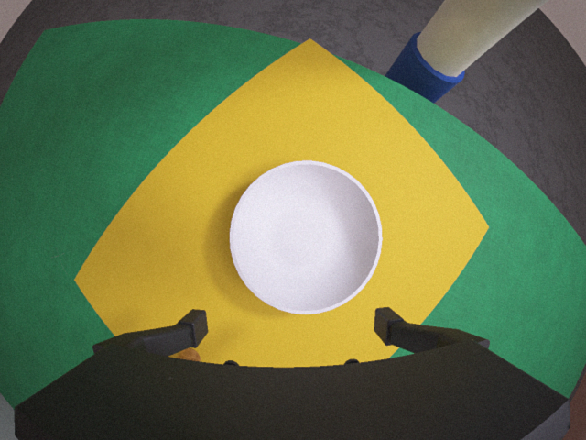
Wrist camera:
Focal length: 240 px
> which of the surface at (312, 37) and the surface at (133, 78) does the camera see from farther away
surface at (312, 37)
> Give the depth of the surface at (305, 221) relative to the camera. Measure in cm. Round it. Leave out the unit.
23
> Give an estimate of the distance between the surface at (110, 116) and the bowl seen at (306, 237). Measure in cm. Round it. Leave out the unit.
28
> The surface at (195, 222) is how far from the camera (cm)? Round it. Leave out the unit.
22
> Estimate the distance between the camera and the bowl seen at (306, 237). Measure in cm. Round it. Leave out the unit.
22
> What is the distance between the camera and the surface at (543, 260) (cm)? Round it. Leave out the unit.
25
